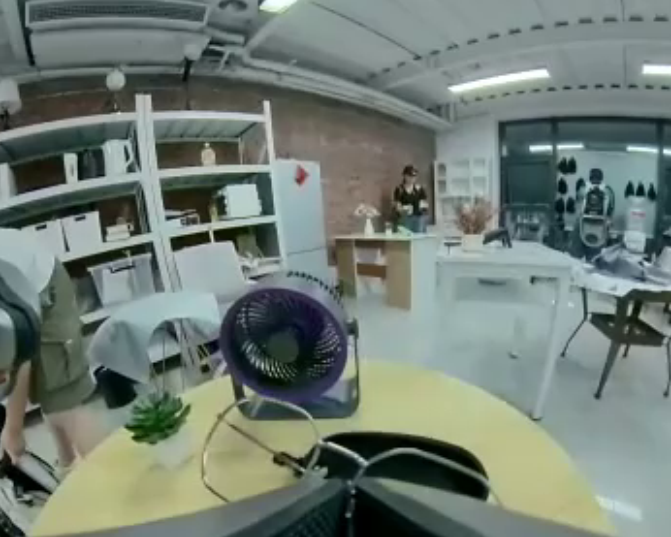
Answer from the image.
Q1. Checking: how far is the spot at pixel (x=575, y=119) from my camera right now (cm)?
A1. The spot at pixel (x=575, y=119) sits about 360.0 cm away.

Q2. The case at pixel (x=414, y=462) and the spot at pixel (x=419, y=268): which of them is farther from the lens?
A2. The spot at pixel (x=419, y=268) is the farther one.

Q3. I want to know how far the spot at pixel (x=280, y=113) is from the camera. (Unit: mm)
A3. Roughly 3215 mm from the viewpoint.

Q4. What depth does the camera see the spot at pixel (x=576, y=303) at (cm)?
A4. Maybe 254.3 cm.

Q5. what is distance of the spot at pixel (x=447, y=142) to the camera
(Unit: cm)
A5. 491.7 cm or so.

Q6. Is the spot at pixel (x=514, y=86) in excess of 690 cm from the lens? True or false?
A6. false

